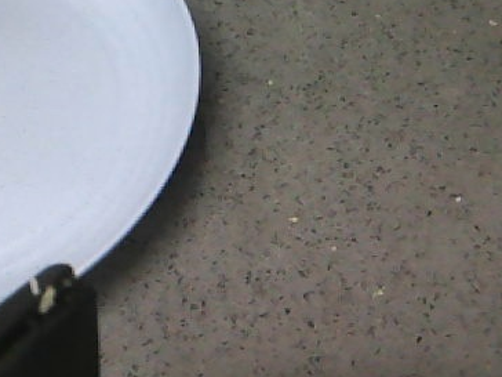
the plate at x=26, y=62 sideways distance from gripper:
Left: 5 inches.
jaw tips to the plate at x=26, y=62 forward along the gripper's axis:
8 inches.
